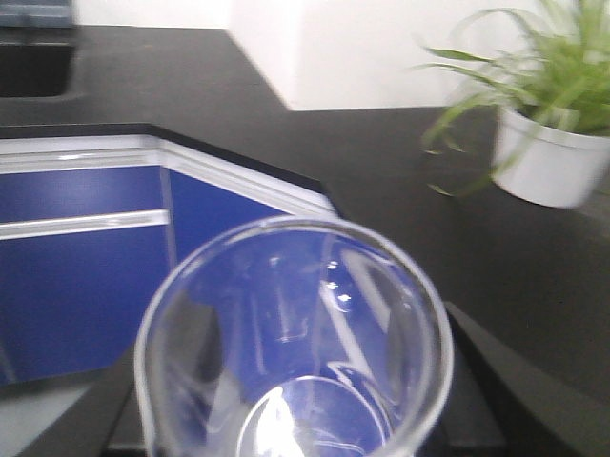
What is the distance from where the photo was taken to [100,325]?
109.8 centimetres

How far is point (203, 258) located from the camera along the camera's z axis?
0.112 m

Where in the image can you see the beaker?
(296, 333)

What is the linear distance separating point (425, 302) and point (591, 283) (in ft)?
2.217

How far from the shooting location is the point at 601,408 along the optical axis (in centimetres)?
7.5

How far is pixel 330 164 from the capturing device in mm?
878

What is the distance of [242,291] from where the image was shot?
0.118 metres

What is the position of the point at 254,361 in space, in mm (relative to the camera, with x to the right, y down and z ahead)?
(-12, 38, 119)

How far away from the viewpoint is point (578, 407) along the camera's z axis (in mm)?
75

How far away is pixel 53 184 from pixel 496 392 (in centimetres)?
95.0

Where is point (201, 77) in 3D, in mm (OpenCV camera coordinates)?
(-256, -338, 1181)

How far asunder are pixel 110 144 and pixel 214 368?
859 mm

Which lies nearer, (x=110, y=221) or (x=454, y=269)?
(x=454, y=269)

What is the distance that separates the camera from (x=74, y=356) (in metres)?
1.129

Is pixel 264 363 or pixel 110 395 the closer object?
pixel 110 395

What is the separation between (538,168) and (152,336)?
2.568ft

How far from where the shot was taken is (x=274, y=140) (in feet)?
3.053

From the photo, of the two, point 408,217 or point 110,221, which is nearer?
point 408,217
